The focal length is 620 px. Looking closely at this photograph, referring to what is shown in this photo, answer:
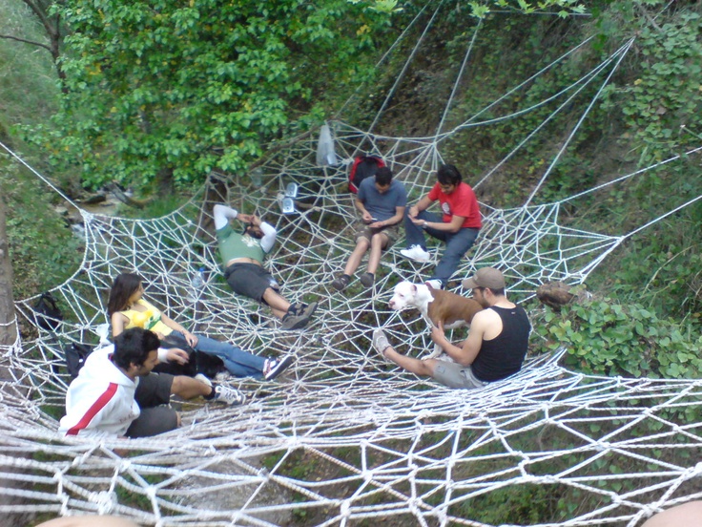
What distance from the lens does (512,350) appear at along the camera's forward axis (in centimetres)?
276

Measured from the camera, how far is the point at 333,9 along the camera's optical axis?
4164 millimetres

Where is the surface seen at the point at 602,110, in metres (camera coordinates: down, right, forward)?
(-1.11, 1.83, 4.49)

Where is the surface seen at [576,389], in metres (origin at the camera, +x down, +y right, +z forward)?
(0.50, 0.91, 2.48)

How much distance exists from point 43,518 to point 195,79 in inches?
117

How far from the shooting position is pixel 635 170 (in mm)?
4117

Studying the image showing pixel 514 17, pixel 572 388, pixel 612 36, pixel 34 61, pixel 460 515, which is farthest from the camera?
pixel 34 61

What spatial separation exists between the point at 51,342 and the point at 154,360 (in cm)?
164

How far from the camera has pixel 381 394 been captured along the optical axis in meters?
3.00

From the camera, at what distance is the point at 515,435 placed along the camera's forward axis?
3299mm

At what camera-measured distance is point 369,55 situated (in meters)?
5.15

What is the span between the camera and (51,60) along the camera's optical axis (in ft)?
23.0

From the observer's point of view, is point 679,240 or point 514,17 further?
point 514,17

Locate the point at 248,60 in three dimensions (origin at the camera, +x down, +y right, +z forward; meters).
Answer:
(-1.34, -0.68, 4.10)

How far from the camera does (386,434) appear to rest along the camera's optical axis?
2.32 metres

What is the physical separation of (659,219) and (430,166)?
2.27m

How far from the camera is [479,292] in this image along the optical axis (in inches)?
112

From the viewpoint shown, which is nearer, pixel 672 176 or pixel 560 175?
pixel 672 176

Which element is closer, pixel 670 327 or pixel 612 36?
pixel 670 327

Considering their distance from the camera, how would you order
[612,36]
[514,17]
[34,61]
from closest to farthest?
[612,36], [514,17], [34,61]

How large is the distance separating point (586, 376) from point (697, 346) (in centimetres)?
58

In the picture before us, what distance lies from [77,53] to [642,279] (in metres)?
4.00

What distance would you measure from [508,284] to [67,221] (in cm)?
397
